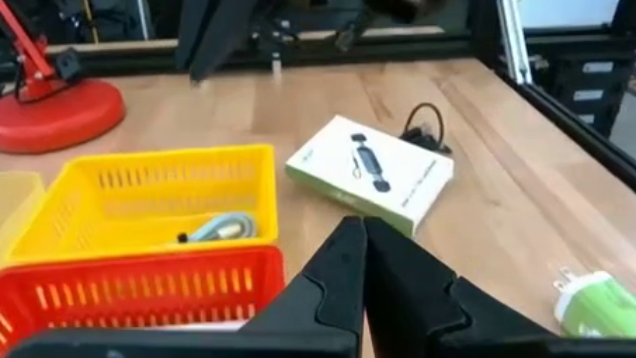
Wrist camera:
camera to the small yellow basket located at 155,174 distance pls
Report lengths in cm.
34.4 centimetres

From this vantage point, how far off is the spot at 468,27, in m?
0.687 metres

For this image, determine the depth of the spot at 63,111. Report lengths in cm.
47.8 centimetres

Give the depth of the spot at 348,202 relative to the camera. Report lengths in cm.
36.3 centimetres

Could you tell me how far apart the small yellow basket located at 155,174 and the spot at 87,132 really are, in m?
0.184 metres

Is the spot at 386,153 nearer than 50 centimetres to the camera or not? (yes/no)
yes

